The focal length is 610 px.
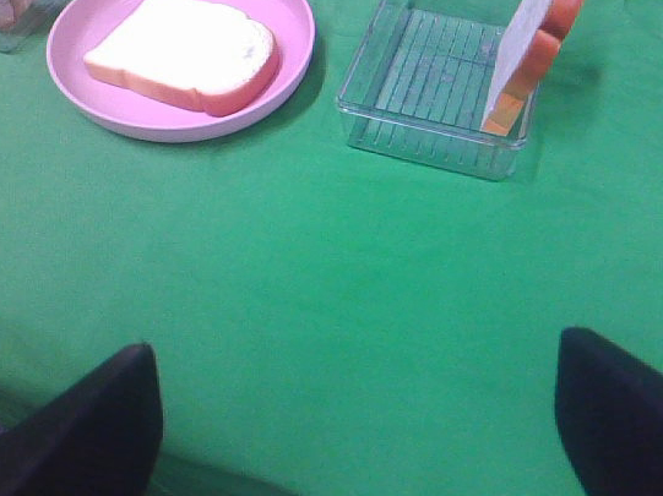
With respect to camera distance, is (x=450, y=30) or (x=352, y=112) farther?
(x=450, y=30)

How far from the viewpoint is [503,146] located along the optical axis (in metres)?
0.399

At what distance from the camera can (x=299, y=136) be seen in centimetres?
45.4

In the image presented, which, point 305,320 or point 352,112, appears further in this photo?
point 352,112

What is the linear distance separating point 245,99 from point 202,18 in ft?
0.272

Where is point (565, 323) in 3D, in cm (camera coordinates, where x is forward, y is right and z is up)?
(36.8, 14.0, -4.5)

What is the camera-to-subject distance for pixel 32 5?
52.2 cm

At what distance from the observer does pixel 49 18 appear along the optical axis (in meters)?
0.523

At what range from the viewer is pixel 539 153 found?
44.3cm

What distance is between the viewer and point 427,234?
0.405 m

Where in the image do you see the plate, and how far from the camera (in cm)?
(294, 9), 49.9 cm

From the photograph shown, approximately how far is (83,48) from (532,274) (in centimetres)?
37.3

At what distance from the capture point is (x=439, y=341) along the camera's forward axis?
363mm

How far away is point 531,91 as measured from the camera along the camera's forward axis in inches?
15.65

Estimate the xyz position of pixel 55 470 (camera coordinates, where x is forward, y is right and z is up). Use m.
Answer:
(0.083, -0.036, -0.029)

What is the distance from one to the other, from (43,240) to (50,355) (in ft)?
0.270

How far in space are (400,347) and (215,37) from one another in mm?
278

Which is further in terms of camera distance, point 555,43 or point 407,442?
point 555,43
